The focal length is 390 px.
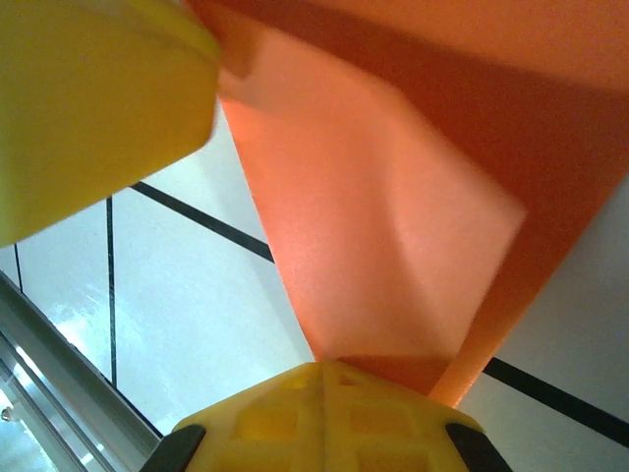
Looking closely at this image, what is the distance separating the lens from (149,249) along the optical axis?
0.130m

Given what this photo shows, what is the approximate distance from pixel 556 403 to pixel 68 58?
8.7 centimetres

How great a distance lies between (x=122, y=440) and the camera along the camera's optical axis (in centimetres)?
19.3

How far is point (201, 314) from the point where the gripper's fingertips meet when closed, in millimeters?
48

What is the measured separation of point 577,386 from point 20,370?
0.318m

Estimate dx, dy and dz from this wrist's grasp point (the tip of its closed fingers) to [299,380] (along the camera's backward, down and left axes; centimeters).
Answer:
(1.2, -0.5, 0.5)

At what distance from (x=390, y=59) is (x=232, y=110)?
0.125 feet

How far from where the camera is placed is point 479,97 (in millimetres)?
60

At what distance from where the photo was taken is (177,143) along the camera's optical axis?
2.58 inches

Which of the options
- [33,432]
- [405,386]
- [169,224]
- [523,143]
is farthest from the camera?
[33,432]

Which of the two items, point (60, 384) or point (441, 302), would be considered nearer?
point (441, 302)

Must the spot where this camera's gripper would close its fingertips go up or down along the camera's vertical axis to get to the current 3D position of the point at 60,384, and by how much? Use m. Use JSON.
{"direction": "down", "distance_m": 0.050}

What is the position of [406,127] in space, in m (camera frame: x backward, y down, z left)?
(-0.068, -0.020, -0.016)

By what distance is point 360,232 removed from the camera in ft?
0.256

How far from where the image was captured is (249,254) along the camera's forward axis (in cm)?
10.2

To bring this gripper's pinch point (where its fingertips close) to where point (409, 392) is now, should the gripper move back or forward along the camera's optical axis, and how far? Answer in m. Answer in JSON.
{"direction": "back", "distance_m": 0.020}

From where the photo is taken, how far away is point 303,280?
9.0 centimetres

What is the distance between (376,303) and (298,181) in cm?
3.1

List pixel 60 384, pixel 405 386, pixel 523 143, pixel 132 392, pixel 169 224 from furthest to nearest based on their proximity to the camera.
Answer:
pixel 60 384
pixel 132 392
pixel 169 224
pixel 405 386
pixel 523 143

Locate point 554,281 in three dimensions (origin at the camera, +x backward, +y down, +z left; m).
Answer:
(-0.061, 0.007, -0.038)

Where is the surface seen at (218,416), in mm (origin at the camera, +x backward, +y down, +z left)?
(-67, 31, 17)

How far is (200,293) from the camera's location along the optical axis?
0.118m

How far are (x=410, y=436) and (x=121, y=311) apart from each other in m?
0.129

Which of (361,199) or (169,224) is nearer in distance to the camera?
(361,199)

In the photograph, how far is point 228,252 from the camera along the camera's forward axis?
0.107 m

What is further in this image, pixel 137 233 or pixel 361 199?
pixel 137 233
